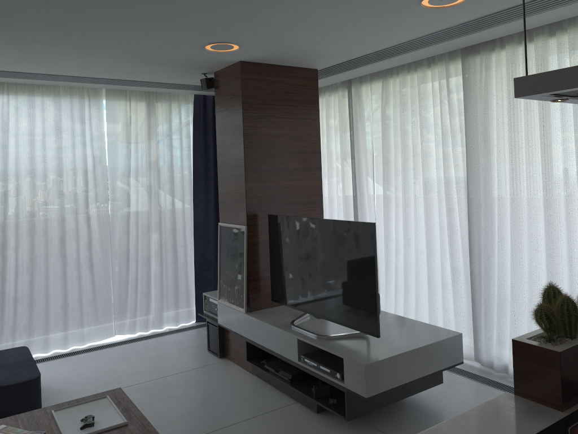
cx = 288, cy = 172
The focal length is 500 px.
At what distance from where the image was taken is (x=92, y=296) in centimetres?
495

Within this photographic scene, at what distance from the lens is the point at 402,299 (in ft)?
15.5

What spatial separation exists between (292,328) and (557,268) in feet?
6.21

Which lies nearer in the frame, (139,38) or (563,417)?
(563,417)

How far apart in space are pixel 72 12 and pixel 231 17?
88cm

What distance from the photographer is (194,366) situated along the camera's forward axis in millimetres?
4270

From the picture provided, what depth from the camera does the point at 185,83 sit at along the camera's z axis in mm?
4928

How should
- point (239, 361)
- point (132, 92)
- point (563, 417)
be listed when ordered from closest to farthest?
point (563, 417)
point (239, 361)
point (132, 92)

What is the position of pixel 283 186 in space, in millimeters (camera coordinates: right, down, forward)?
(-51, 122, 4264)

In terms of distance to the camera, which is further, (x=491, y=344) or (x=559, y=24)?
(x=491, y=344)

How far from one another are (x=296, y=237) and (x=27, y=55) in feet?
7.79

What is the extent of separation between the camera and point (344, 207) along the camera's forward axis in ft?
17.4

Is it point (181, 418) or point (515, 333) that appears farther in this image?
point (515, 333)

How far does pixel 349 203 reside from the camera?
5295mm

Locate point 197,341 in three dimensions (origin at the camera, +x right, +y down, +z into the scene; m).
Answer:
(-0.90, 1.67, 4.92)

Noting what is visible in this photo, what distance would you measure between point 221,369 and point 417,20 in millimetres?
3130

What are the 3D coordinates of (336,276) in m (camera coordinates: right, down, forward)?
(0.32, 0.70, 3.35)

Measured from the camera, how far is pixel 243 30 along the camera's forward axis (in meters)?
3.24

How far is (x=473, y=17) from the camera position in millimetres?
3154

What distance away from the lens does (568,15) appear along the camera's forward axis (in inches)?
126

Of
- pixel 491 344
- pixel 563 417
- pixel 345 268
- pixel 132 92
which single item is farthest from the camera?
pixel 132 92

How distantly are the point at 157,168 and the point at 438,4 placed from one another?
3510mm

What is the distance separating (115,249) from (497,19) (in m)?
4.06
